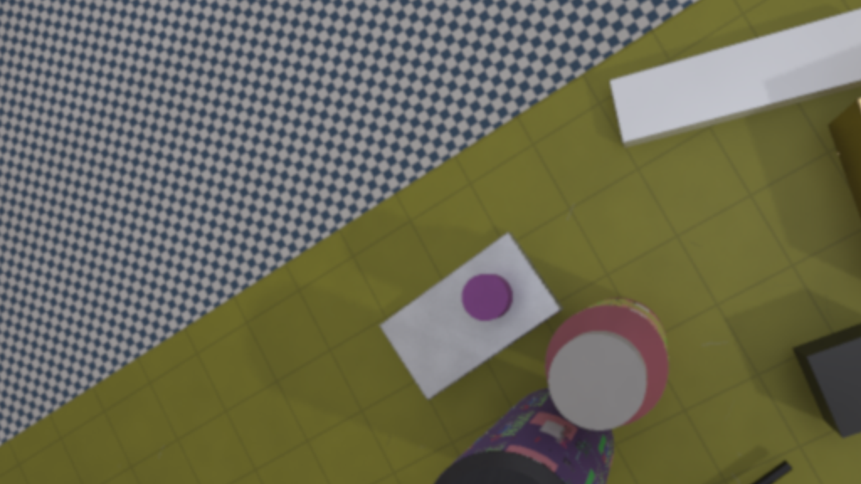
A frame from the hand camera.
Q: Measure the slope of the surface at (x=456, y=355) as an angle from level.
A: Approx. 0 deg
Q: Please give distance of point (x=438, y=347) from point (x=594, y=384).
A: Approx. 14.1cm
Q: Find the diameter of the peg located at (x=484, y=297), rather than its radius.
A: Approx. 2.2cm
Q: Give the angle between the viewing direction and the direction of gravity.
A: Approx. 18 deg
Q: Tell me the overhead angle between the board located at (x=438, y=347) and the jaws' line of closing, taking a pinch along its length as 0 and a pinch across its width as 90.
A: Approx. 33 deg
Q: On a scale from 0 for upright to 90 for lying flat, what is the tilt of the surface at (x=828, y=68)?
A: Approx. 90 deg
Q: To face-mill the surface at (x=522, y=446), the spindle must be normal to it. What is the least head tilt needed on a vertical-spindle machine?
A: Approx. 89 deg
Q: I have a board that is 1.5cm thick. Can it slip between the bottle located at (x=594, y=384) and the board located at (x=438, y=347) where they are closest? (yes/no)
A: No
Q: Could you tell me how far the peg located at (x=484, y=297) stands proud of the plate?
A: Approx. 1.3cm
